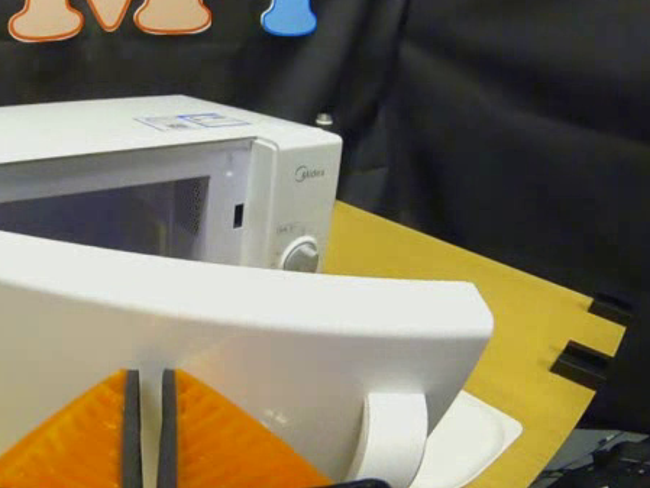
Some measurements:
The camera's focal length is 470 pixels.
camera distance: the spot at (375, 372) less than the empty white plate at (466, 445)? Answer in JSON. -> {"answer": true}
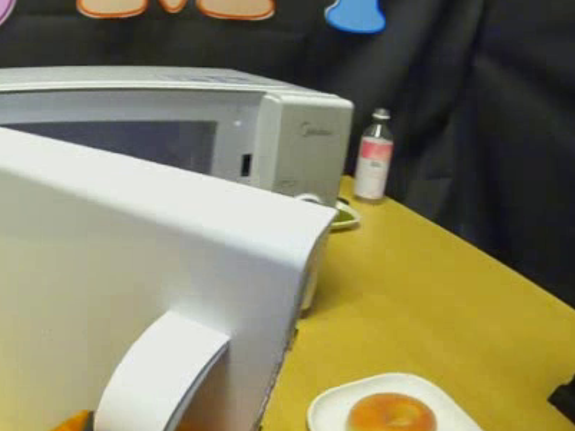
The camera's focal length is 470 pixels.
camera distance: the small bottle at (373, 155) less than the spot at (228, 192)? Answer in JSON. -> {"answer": false}
